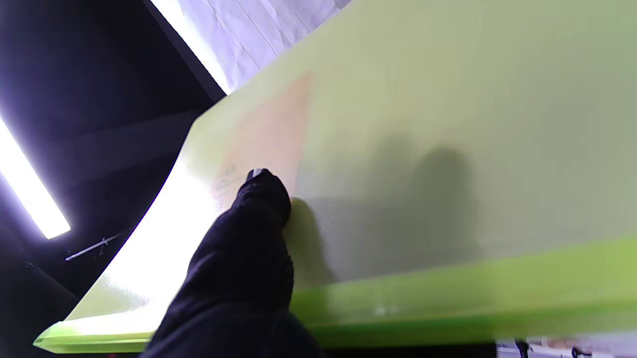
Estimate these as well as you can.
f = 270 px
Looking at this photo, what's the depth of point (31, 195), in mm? 1392 mm
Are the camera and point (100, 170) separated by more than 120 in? nope
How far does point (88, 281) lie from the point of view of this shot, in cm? 163.8 cm
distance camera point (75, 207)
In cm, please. 169.7 cm
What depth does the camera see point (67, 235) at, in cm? 162.4 cm
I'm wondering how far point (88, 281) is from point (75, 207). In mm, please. 471 mm
